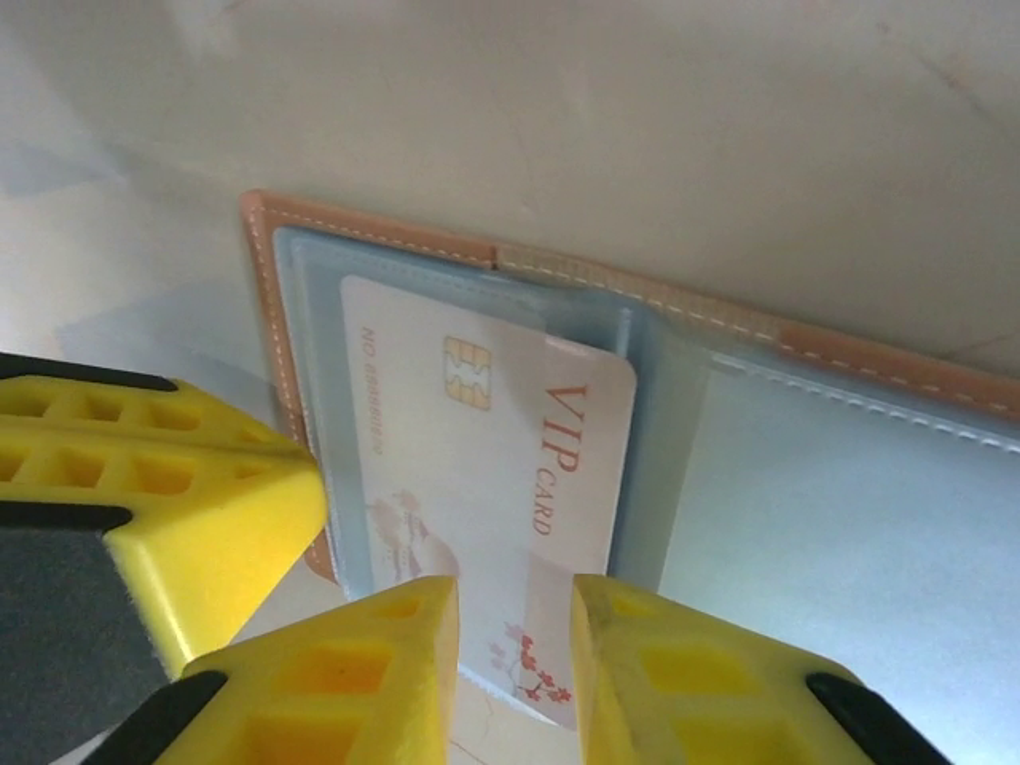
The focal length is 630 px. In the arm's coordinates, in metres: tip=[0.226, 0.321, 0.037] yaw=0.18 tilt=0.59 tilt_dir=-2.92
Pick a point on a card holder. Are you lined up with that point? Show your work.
Card holder: at (384, 236)
Spot straight below the gripper: (565, 548)
Error right in the image ≈ -0.042 m
Error up in the image ≈ 0.045 m
Image right, in the arm's axes = (cos(yaw), sin(yaw)) = (cos(0.18), sin(0.18)) = (0.984, 0.179)
Image up, in the arm's axes = (-sin(yaw), cos(yaw)) = (-0.179, 0.984)
Move = error right * image right + error up * image up = -0.042 * (0.984, 0.179) + 0.045 * (-0.179, 0.984) = (-0.049, 0.037) m
Target = tip + move = (0.226, 0.321) + (-0.049, 0.037) = (0.177, 0.358) m
Length of the move = sqrt((-0.049)^2 + 0.037^2) = 0.061 m
Lined up (within 0.02 m)? 0.061 >= 0.02, so no
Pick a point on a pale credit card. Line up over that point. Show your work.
Pale credit card: at (480, 462)
Spot straight below the gripper: (565, 548)
Error right in the image ≈ -0.017 m
Error up in the image ≈ 0.011 m
Image right, in the arm's axes = (cos(yaw), sin(yaw)) = (cos(0.18), sin(0.18)) = (0.984, 0.179)
Image up, in the arm's axes = (-sin(yaw), cos(yaw)) = (-0.179, 0.984)
Move = error right * image right + error up * image up = -0.017 * (0.984, 0.179) + 0.011 * (-0.179, 0.984) = (-0.019, 0.008) m
Target = tip + move = (0.226, 0.321) + (-0.019, 0.008) = (0.207, 0.329) m
Length of the move = sqrt((-0.019)^2 + 0.008^2) = 0.021 m
Lined up already (within 0.02 m)? 0.021 >= 0.02, so no
